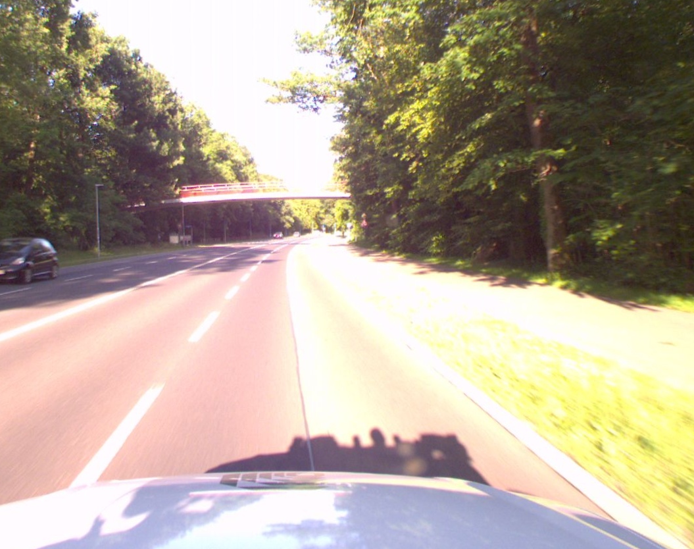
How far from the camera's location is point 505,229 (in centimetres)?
2621

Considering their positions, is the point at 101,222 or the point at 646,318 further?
the point at 101,222

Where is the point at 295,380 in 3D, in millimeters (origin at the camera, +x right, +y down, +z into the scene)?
(-577, 1056, 6570)

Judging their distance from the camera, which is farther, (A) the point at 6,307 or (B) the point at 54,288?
(B) the point at 54,288

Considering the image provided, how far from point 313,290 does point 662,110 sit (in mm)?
8574

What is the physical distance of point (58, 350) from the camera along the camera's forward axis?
309 inches

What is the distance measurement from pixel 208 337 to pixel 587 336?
523 centimetres

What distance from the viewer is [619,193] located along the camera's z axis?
14140 millimetres

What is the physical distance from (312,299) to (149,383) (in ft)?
26.7

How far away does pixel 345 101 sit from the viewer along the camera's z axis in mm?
37732

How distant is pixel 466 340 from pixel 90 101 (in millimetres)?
46841

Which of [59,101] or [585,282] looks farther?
[59,101]

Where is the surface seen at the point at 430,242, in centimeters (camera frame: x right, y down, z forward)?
(404, -170, 3386)

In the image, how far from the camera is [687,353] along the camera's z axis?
7.98 metres

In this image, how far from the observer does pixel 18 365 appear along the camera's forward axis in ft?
22.8

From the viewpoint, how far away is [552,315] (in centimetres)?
1132

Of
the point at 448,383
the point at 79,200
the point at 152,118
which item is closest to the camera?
the point at 448,383

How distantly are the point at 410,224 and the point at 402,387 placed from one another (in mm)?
34230

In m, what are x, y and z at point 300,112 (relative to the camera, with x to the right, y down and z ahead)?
(-3.59, -11.42, 44.74)

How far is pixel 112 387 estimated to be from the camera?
616 centimetres

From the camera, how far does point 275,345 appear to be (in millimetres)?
8524

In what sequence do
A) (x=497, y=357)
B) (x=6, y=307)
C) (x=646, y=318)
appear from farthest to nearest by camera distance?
(x=6, y=307) → (x=646, y=318) → (x=497, y=357)

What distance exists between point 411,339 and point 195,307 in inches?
209
